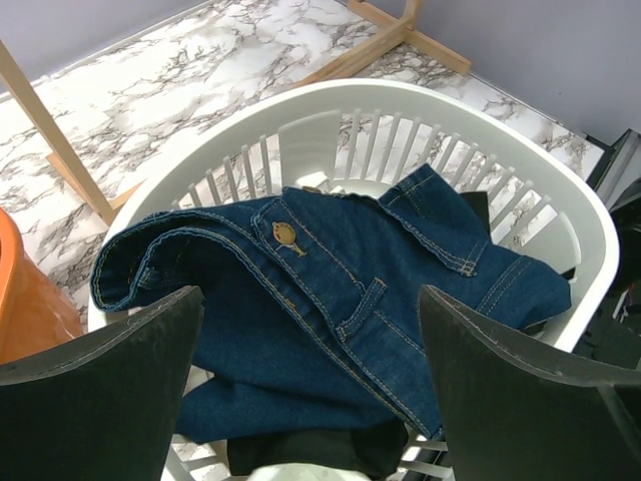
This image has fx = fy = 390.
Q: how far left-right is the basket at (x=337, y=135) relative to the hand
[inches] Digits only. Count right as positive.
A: +0.9
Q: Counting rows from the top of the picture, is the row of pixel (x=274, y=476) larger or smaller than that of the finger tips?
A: larger
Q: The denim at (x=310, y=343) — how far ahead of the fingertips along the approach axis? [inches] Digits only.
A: 1.8
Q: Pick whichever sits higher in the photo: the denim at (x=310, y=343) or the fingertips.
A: the fingertips
